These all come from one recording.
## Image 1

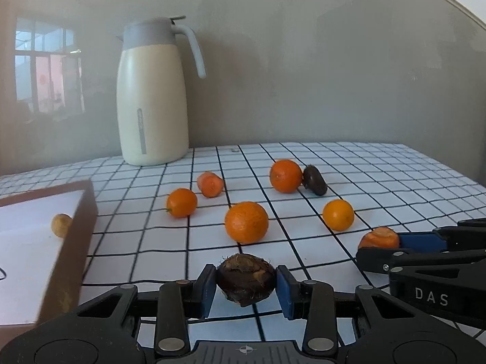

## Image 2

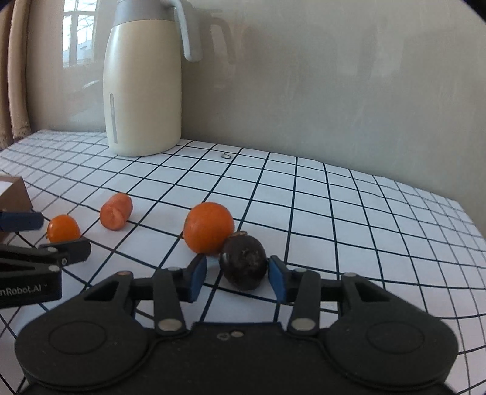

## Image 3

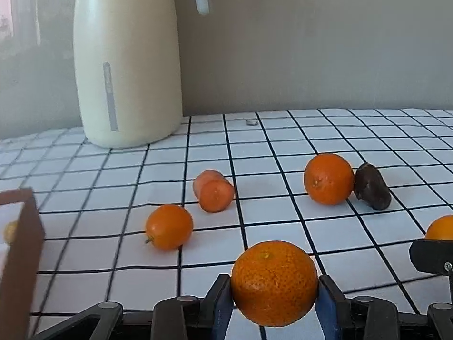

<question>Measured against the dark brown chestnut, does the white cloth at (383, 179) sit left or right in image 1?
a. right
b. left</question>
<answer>a. right</answer>
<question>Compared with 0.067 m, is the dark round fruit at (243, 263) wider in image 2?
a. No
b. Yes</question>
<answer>a. No</answer>
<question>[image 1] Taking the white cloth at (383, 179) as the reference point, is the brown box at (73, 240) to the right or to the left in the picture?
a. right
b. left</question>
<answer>b. left</answer>
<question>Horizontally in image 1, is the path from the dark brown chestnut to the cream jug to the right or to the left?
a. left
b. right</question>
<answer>a. left</answer>
